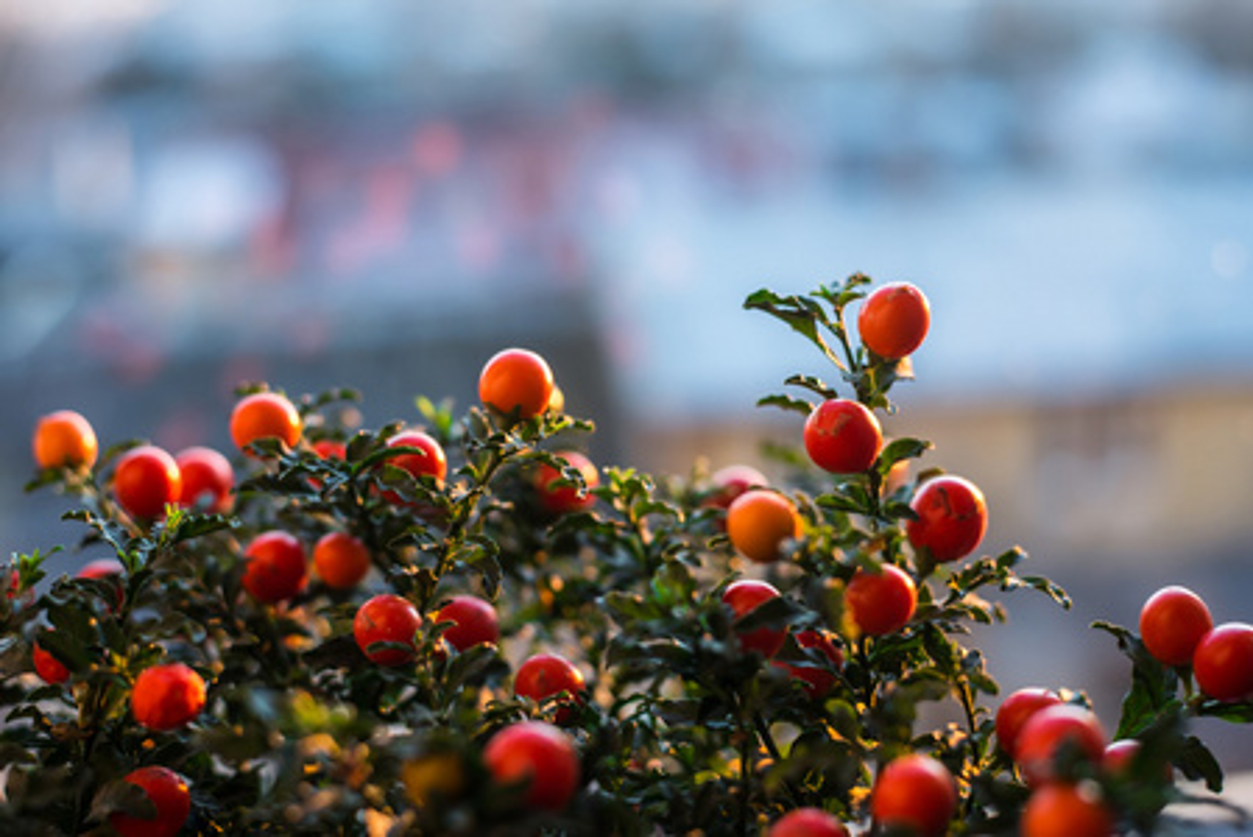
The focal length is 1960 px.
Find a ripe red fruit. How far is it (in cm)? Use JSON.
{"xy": [534, 763], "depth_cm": 30.2}
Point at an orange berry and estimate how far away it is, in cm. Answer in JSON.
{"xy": [146, 481], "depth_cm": 40.5}
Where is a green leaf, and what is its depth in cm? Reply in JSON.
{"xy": [793, 316], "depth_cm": 37.1}
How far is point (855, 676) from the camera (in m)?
0.374
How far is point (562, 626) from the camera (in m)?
0.453
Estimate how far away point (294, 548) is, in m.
0.414
